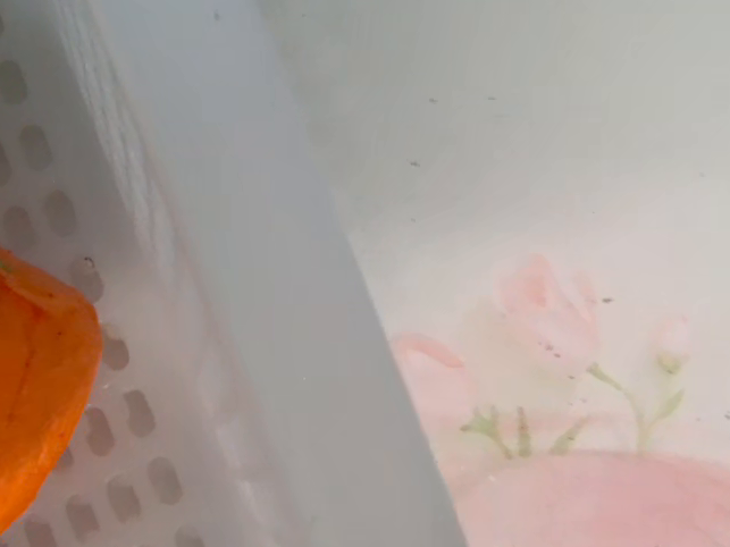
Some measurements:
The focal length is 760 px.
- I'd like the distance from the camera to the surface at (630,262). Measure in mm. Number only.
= 194
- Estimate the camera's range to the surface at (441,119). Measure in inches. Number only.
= 7.9
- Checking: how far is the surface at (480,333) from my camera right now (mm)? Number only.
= 193
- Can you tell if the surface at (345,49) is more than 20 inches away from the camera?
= no
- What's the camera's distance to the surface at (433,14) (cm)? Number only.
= 20.3
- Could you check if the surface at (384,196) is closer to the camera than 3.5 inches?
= no
